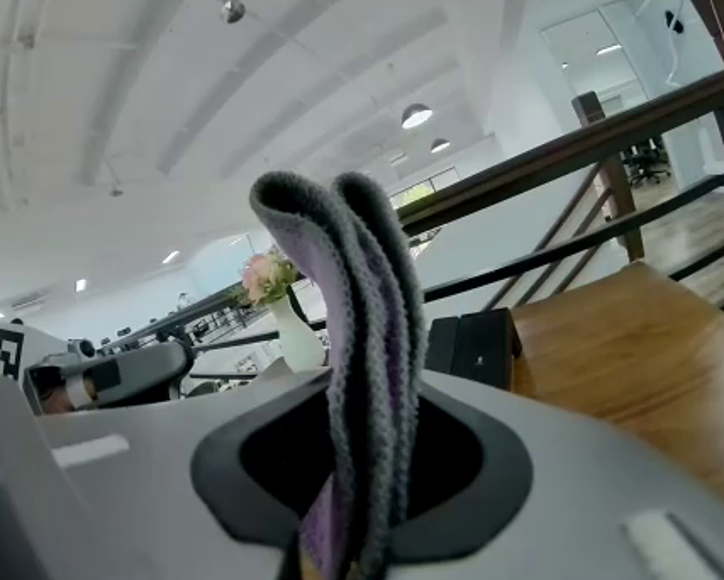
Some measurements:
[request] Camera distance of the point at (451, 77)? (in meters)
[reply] 4.15
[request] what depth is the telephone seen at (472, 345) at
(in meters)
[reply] 0.37
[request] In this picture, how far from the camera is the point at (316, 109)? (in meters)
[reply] 4.36
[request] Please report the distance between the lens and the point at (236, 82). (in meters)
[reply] 3.01
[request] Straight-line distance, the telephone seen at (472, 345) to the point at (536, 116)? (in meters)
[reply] 3.87
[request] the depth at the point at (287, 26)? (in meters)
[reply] 2.28
